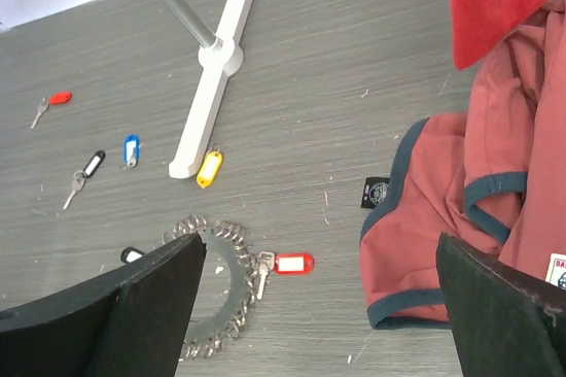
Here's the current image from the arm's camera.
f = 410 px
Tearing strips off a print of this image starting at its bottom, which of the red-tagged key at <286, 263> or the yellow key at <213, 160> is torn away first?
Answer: The red-tagged key.
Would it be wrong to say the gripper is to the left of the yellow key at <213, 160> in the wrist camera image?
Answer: Yes.
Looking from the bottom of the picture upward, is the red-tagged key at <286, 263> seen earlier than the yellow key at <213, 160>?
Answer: Yes.
